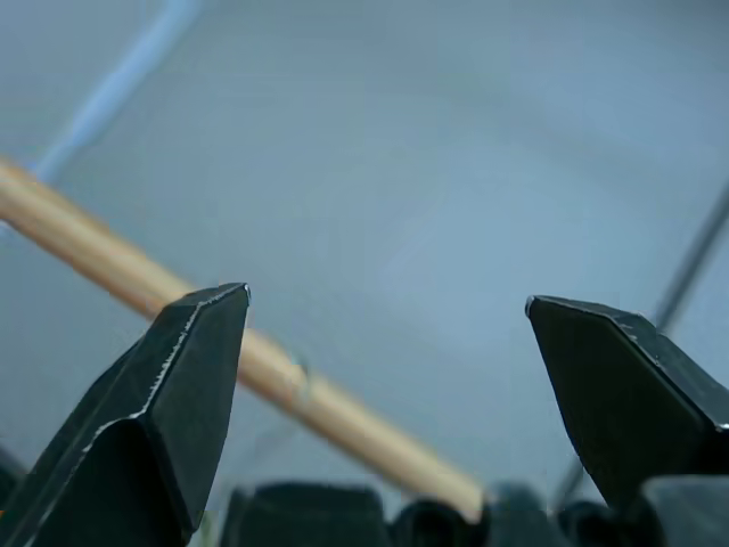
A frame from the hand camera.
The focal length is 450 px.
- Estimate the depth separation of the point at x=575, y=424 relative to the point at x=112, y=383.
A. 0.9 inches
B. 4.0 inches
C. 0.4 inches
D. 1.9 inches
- A
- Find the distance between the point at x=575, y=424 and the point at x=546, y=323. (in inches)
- 0.9 inches
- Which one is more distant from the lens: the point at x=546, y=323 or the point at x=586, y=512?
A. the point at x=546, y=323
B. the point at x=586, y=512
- A
